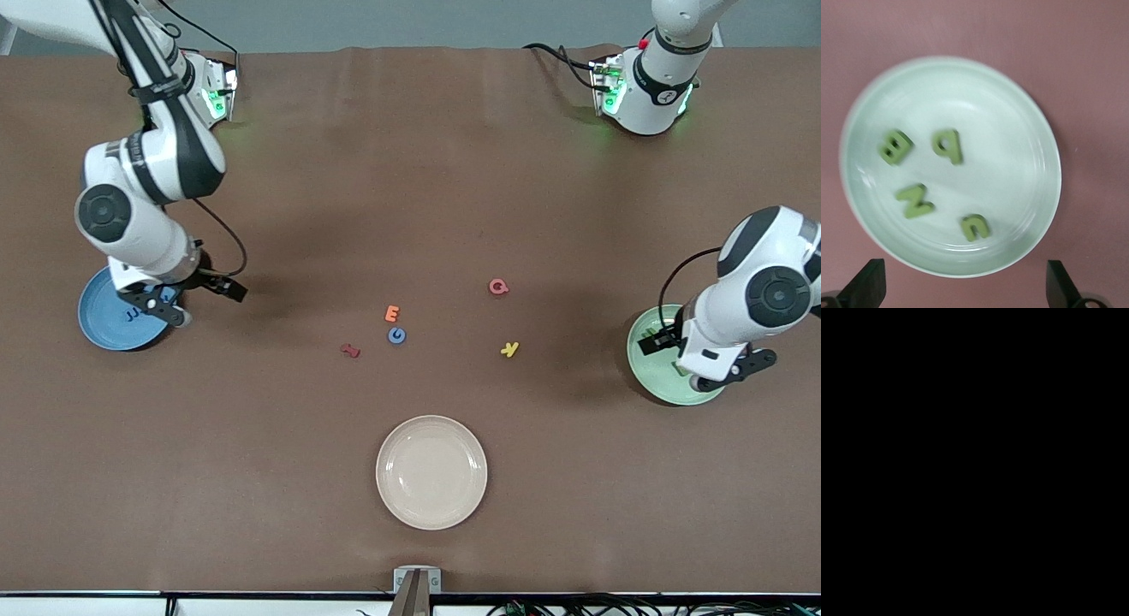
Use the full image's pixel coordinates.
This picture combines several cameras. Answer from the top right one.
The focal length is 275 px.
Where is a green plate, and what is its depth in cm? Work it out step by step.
Location: (1037, 126)
Edge pixels: (859, 97), (1041, 237)
Size in the image = √((1041 − 859)² + (237 − 97)²) = 230 px
True size ≈ 19.8 cm
Depth = focal length × true size ÷ size in the image = 275 × 19.8 ÷ 230 = 23.7 cm
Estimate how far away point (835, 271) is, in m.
0.326
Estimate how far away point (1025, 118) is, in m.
0.228
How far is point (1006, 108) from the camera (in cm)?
23.3
